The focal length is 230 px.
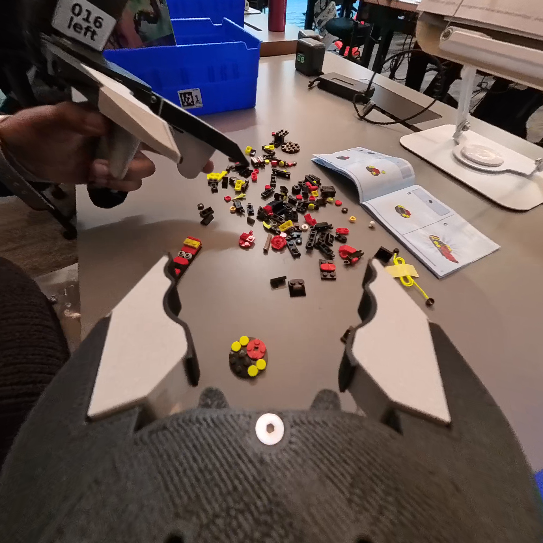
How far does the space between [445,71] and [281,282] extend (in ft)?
6.69

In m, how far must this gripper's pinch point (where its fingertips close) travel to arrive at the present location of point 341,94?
0.58

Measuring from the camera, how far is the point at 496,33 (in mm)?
267

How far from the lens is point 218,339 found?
0.20 meters

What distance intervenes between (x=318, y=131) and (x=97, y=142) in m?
0.37

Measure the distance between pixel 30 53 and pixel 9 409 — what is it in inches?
10.74

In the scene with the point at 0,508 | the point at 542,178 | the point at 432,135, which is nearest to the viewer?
the point at 0,508

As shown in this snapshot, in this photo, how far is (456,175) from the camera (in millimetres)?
352

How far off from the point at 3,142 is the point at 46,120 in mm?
56

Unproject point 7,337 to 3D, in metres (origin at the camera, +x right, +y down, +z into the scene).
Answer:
(-0.179, 0.045, 0.154)

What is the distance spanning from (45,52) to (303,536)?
28.3cm

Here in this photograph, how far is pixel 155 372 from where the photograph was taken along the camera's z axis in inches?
2.56

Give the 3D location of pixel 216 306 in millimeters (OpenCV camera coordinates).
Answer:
(-53, 34, 218)

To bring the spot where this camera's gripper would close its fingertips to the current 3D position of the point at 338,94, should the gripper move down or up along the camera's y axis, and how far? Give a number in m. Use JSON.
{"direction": "up", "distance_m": 0.403}

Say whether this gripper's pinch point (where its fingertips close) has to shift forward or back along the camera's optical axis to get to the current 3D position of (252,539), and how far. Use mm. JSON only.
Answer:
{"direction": "back", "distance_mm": 116}

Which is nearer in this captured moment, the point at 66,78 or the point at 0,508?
the point at 0,508

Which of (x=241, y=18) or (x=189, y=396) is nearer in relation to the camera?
(x=189, y=396)

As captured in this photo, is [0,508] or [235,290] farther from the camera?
[235,290]

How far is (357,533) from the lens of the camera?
0.122 feet

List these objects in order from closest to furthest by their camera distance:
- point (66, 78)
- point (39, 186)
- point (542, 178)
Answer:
point (66, 78) → point (39, 186) → point (542, 178)

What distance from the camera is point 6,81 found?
30.22 inches

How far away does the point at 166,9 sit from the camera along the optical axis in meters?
0.39

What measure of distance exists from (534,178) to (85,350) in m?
0.57

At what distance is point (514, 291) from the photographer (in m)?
0.24

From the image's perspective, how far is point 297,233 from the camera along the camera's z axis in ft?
0.89

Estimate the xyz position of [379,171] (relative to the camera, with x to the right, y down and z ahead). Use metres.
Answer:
(0.152, -0.140, 0.319)

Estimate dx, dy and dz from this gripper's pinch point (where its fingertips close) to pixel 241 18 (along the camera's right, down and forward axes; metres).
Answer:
(-0.094, -0.770, 0.554)
